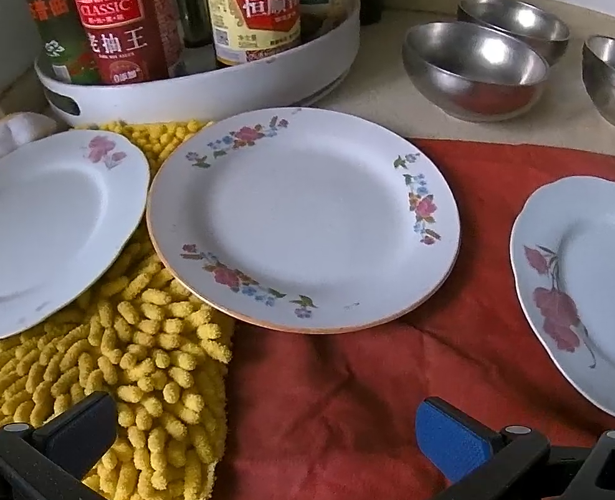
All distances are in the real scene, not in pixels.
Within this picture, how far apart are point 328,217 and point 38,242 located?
17.6cm

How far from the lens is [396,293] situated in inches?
8.71

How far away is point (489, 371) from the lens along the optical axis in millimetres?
202

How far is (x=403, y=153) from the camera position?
290mm

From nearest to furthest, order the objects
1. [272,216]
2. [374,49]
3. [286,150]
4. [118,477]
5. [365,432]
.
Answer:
[118,477] → [365,432] → [272,216] → [286,150] → [374,49]

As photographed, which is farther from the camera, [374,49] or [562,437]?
[374,49]

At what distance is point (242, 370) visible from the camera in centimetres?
20.8

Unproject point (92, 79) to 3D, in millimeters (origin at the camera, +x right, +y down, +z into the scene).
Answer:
(-163, -136, 317)

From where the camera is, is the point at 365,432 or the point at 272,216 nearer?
the point at 365,432

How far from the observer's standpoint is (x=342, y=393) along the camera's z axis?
19.8 centimetres

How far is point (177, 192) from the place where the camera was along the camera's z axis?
0.254 m

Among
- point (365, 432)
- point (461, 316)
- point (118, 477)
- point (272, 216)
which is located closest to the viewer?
point (118, 477)

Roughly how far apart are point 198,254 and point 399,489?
0.145 m

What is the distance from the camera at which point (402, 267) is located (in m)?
0.237

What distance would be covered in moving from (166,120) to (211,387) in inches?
7.62

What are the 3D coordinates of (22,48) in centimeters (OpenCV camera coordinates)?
(-27.3, -20.7, 36.4)

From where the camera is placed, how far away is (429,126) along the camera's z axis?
1.100 feet

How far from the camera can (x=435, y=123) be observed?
1.108ft

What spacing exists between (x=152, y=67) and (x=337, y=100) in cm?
14.7

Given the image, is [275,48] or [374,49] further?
[374,49]

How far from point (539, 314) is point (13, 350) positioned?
0.269 metres

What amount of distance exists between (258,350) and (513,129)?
26.5cm

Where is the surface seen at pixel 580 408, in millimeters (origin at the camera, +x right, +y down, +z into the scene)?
(132, 72, 185)
